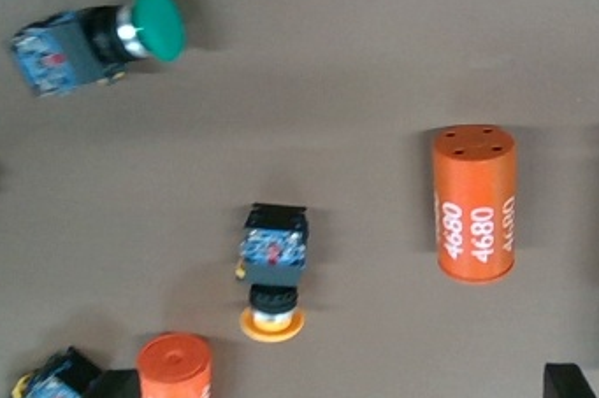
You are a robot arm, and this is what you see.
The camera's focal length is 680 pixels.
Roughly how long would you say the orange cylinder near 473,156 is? 87 millimetres
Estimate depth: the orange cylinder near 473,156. 356 millimetres
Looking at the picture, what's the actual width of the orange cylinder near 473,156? 42 millimetres
